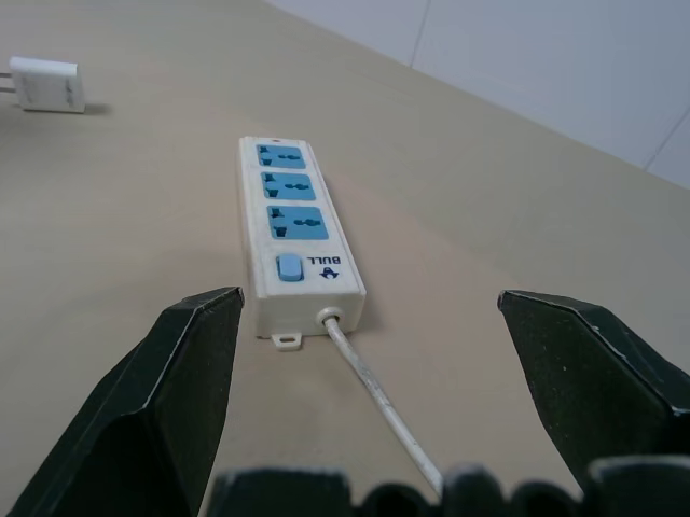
**Question:** Which is nearer in depth, the surface at (584, 391) or the surface at (487, 99)?
**Answer:** surface at (584, 391)

**Question:** How far is the surface at (421, 85) to the surface at (579, 129)? In inches, please. Leave out the unit.
**Answer:** 9.5

**Question:** Distance from the surface at (487, 99) to the surface at (311, 309)? In inches, please. Leave out the unit.
**Answer:** 22.0

